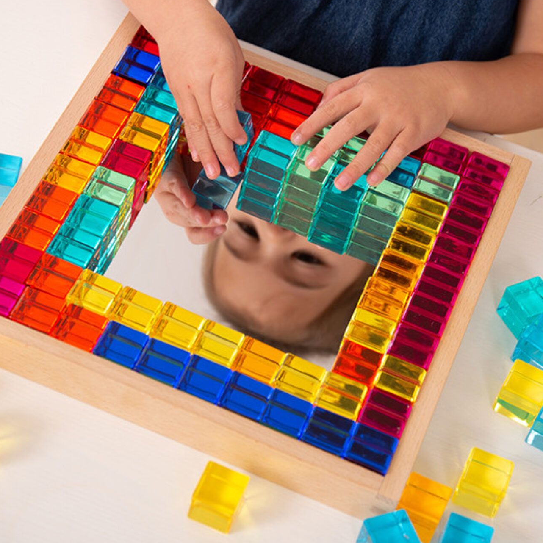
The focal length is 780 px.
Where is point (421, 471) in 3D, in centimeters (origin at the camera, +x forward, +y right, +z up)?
(69, 13, -17)

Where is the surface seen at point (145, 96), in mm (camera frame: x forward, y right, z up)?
(749, -122, 169)

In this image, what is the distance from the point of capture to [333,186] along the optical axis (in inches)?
30.0

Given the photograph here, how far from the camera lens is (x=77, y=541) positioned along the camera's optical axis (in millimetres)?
595

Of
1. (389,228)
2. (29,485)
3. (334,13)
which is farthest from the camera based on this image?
(334,13)

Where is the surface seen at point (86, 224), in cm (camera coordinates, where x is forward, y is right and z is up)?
(66, -16, 4)

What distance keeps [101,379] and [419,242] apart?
1.02ft

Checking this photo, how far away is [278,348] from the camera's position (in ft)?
2.29

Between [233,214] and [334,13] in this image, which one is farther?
[334,13]

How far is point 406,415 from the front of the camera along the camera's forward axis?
634mm

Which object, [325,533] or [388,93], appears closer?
[325,533]

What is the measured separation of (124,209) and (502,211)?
358 millimetres

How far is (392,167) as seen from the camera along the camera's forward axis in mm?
758

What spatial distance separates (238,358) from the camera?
0.63 metres

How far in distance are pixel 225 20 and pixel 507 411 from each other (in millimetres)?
475

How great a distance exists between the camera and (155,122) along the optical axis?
74 cm

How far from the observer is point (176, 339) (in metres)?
0.63

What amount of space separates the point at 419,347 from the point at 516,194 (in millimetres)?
208

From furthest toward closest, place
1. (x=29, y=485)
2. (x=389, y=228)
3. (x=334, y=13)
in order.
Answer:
(x=334, y=13) → (x=389, y=228) → (x=29, y=485)

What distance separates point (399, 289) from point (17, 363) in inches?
13.1

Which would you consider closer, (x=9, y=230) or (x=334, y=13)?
(x=9, y=230)

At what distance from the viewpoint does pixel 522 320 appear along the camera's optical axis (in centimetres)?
75

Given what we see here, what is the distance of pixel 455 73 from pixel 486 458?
1.37 feet
